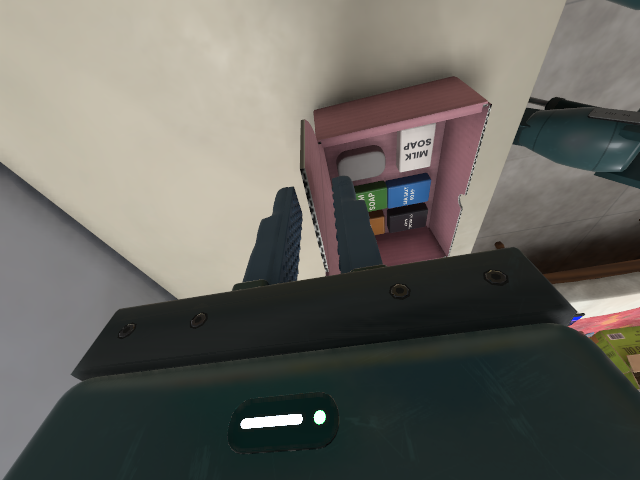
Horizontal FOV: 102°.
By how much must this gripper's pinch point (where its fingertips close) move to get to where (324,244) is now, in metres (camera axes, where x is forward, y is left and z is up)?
(0.012, -0.005, -0.028)

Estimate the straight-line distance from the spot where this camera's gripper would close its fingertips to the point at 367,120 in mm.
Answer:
152

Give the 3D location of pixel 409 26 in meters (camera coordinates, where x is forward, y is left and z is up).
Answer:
(0.252, -0.087, 0.208)

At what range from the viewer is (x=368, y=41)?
0.26 meters

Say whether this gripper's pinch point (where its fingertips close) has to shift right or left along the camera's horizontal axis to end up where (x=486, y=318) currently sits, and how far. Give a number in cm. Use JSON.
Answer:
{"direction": "right", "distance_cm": 3.4}

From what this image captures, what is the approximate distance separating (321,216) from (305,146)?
0.150ft

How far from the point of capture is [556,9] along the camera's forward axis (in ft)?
0.82

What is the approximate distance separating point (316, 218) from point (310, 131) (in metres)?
0.09

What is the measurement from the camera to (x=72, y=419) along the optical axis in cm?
5.2

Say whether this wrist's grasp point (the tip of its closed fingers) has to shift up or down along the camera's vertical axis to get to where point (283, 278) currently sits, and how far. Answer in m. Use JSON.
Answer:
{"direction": "down", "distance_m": 0.039}

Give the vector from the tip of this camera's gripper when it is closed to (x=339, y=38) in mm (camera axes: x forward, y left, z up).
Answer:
(105, -21, 174)

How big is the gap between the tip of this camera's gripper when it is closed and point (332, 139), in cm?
12.7

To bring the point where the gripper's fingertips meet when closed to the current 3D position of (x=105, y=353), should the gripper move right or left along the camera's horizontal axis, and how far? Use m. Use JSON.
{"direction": "left", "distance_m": 0.051}

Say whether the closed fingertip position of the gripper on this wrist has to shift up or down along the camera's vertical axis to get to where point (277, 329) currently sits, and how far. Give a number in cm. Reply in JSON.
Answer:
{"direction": "down", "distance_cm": 4.5}

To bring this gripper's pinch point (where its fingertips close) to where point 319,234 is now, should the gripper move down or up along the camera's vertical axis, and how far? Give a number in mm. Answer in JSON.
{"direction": "down", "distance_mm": 22}

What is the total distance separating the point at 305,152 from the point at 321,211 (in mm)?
45

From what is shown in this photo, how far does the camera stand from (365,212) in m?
0.11

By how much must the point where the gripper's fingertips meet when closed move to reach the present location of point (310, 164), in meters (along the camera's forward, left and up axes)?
(0.009, 0.004, 0.021)

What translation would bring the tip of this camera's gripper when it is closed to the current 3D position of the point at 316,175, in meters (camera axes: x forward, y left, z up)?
(0.035, 0.000, 0.021)

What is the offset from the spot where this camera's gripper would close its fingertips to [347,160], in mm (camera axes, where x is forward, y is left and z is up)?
(181, -37, 77)
